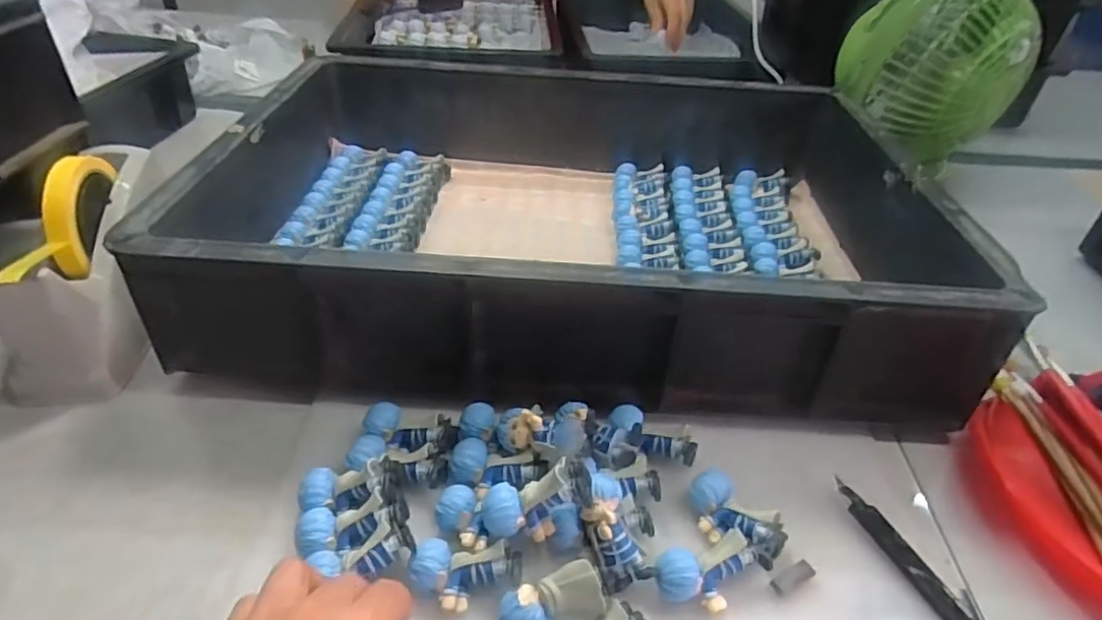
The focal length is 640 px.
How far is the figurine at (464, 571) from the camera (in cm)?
35.0
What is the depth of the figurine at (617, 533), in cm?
36.4
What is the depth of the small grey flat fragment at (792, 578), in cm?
37.3
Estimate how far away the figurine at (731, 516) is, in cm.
39.1
